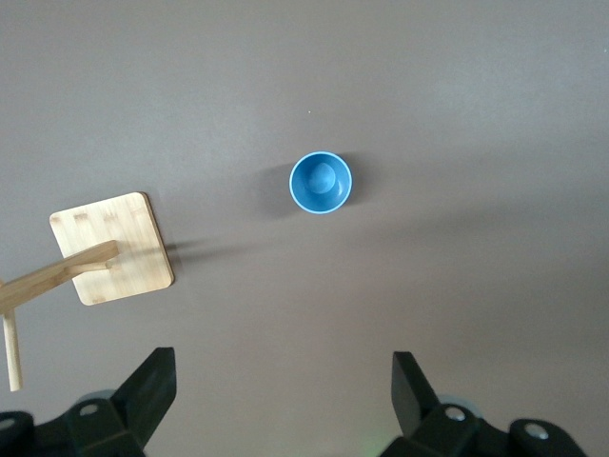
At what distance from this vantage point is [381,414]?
25.74 inches

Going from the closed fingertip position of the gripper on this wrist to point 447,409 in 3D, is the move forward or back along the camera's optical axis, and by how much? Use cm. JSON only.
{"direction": "back", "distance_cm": 5.7}

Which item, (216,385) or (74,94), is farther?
(216,385)

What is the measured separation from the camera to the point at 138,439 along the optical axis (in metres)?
0.12

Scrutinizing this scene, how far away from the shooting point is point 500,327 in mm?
617

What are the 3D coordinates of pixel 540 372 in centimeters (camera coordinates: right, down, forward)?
(40.4, 24.2, 63.2)

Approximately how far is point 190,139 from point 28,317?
422 mm

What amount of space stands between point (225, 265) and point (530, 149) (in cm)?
50.9

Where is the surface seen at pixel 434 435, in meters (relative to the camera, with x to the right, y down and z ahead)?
(0.033, 0.053, 0.095)

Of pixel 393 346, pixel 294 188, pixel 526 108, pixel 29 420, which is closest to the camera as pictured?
pixel 29 420

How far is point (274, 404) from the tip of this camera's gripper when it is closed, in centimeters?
54.8

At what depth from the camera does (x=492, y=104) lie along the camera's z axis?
0.55 m

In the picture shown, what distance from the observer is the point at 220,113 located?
0.55 meters

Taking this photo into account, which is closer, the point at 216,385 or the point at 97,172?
the point at 97,172

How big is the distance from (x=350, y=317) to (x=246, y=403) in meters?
0.24

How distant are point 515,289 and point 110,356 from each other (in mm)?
698

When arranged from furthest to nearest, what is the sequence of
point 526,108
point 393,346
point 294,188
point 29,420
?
point 393,346 > point 526,108 > point 294,188 > point 29,420

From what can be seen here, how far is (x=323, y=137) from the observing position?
0.56m

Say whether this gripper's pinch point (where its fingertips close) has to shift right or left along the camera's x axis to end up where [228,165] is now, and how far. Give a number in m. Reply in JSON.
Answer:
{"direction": "left", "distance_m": 0.111}

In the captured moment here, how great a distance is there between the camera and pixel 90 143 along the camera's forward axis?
22.28 inches

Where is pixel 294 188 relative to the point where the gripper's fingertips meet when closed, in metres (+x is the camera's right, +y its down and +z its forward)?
(-0.007, -0.123, 0.337)

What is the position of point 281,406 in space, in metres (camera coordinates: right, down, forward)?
(-0.047, 0.309, 0.654)

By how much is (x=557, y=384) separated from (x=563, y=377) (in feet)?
0.05

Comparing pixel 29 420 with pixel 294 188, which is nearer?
pixel 29 420

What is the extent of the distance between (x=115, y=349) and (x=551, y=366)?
2.475 ft

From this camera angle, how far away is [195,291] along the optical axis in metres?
0.61

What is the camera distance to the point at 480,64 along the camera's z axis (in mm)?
534
